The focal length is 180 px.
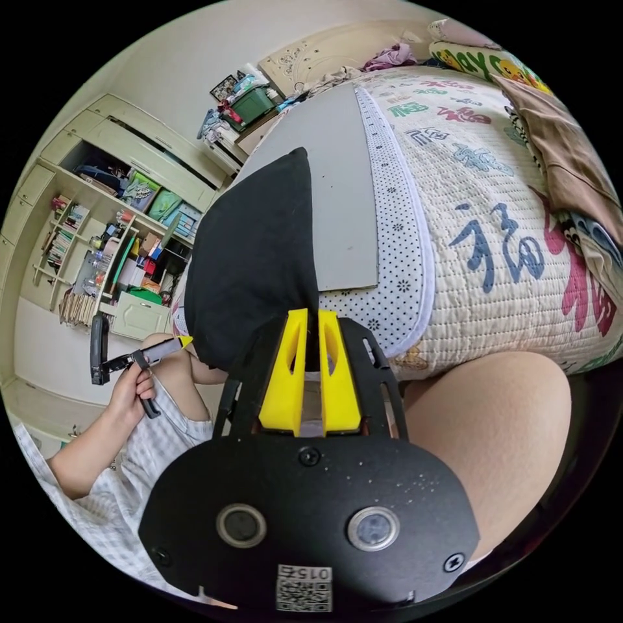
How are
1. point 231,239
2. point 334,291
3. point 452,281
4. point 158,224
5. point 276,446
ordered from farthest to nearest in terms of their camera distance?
1. point 158,224
2. point 231,239
3. point 334,291
4. point 452,281
5. point 276,446

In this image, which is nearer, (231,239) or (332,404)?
(332,404)

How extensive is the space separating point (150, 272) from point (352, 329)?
8.049 ft

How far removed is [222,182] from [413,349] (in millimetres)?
2939

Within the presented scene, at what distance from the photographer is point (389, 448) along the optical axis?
46 mm

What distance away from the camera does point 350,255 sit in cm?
16.6

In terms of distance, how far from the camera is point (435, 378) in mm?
172

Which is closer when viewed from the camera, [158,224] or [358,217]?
[358,217]

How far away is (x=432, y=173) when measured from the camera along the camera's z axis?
0.158 metres

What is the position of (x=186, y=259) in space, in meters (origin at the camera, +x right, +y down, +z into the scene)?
(-1.344, -0.610, 1.621)

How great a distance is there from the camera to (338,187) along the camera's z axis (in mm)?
206

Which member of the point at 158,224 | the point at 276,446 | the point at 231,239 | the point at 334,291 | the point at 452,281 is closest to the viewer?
the point at 276,446

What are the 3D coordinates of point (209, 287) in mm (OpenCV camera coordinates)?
(-147, -42, 233)

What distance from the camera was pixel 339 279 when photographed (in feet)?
0.537

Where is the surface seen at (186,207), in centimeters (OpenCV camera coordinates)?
(-151.3, -130.5, 165.0)

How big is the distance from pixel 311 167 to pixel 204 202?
2382 millimetres

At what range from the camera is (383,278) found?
0.491 ft

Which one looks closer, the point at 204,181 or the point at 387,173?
the point at 387,173

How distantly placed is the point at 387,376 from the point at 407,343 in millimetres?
85

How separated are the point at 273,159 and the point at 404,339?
534 millimetres

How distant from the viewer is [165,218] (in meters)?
1.456

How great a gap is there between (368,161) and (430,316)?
0.759 ft

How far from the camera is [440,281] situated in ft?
0.426
